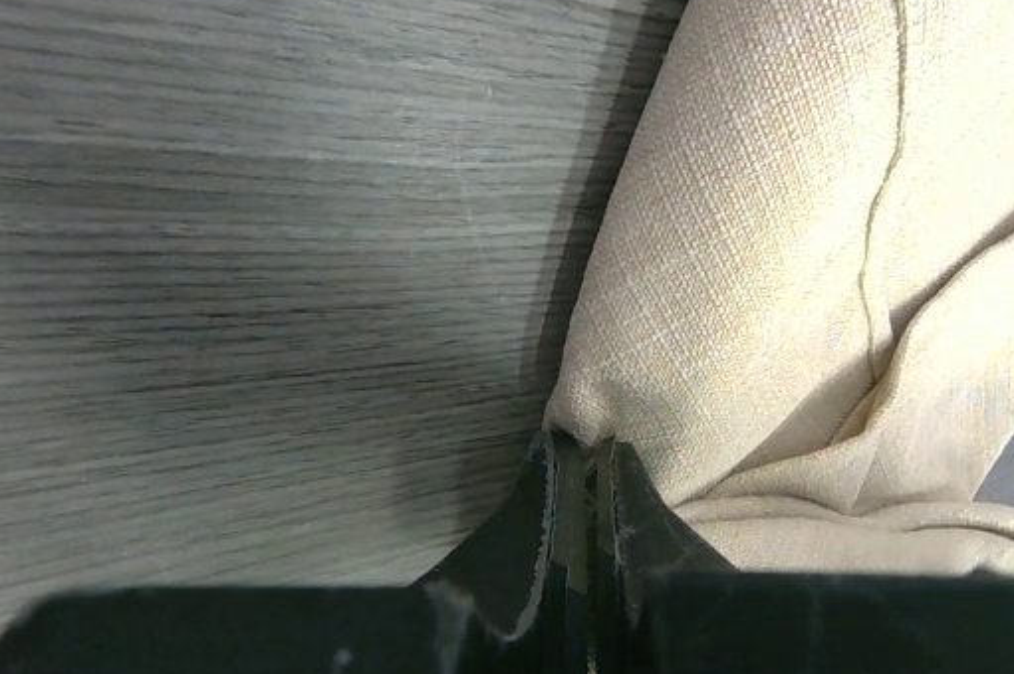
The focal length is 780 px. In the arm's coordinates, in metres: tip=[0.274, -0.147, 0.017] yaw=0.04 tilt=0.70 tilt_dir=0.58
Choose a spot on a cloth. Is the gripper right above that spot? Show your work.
Cloth: at (945, 102)
Where the gripper would land: (566, 432)
Gap right in the picture ≈ 0.098 m
Gap up in the picture ≈ 0.052 m
Picture right, in the arm's axes = (cos(yaw), sin(yaw)) = (cos(0.04), sin(0.04)) = (0.999, 0.040)
Picture up, in the arm's axes = (-sin(yaw), cos(yaw)) = (-0.040, 0.999)
Move = gap right × picture right + gap up × picture up = 0.098 × (0.999, 0.040) + 0.052 × (-0.040, 0.999) = (0.096, 0.056) m
New position = tip + move = (0.274, -0.147) + (0.096, 0.056) = (0.370, -0.091) m
Distance to move = √(0.096² + 0.056²) = 0.111 m
Lined up (within 0.02 m)? 0.111 ≥ 0.02, so no
